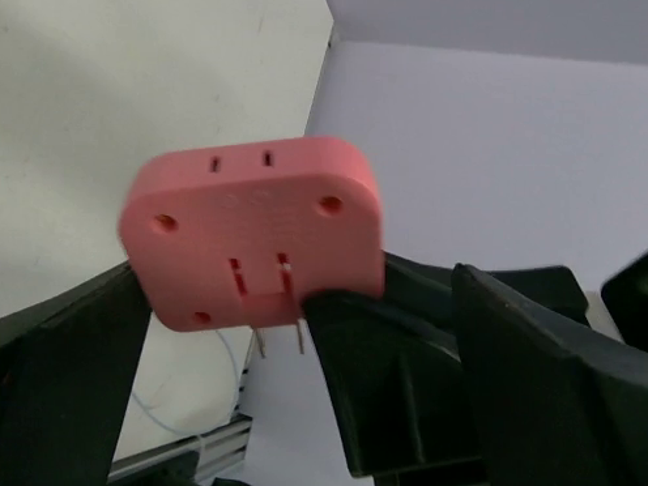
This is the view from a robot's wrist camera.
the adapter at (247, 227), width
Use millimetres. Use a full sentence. The adapter at (247, 227) is roughly 63 millimetres across.
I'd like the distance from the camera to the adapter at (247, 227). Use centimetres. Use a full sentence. The estimated depth of the adapter at (247, 227) from the camera is 12.2 centimetres.
